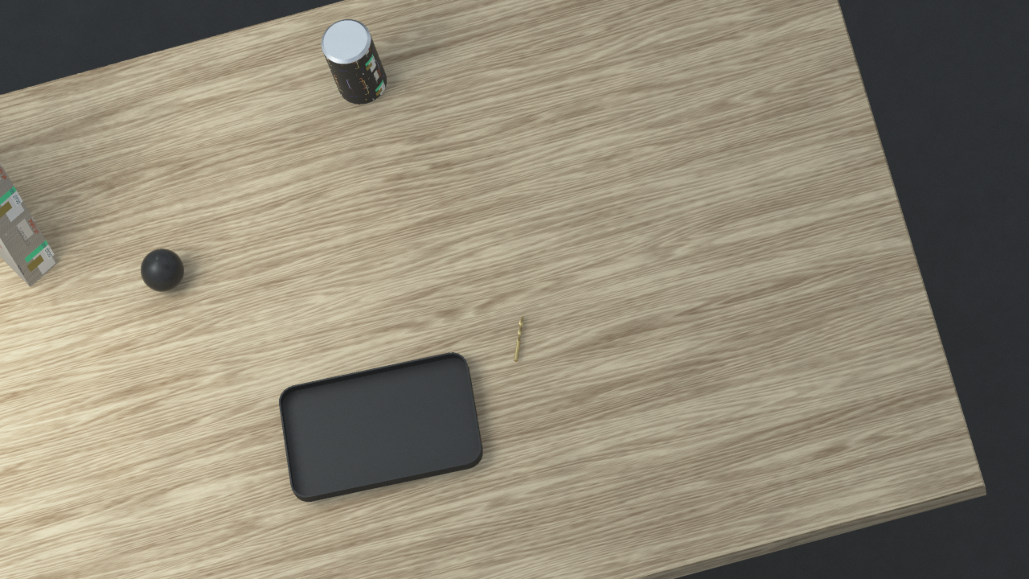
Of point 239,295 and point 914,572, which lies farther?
point 914,572

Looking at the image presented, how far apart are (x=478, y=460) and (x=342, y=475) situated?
6.89 inches

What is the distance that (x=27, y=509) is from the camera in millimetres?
5139

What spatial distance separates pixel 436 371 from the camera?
512.9cm

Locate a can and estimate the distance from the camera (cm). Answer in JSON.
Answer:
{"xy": [354, 61], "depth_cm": 521.0}

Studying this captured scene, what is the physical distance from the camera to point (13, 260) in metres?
5.206

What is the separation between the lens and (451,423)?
509.5cm

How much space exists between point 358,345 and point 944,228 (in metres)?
1.076

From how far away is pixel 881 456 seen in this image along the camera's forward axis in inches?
196.37

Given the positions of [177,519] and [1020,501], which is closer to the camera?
[177,519]

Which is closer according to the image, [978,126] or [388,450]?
[388,450]

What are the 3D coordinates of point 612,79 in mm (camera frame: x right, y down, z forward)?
(129, -276, 5275)

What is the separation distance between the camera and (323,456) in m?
5.103

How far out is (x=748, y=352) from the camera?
5076 mm

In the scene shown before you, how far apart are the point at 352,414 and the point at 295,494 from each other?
0.129 meters

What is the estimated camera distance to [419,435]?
509.5cm

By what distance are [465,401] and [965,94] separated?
46.40 inches

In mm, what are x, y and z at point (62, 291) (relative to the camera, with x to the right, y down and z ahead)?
(-593, 3, 5267)
